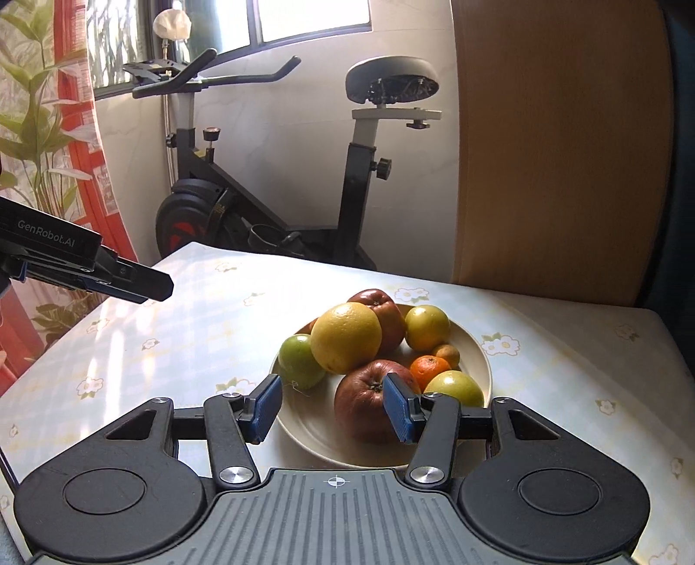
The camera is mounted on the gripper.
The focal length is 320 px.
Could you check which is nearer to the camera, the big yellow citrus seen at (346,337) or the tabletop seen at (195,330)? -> The big yellow citrus is in front.
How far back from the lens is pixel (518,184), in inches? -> Pixel (518,184) sits about 13.3 in away.
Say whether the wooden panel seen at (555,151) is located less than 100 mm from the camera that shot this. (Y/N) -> N
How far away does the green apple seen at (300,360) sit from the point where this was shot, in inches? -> It's about 10.9 in away.
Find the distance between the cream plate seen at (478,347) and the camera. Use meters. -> Close to 0.278 m.
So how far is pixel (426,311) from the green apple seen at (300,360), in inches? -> Roughly 4.9 in in a straight line.
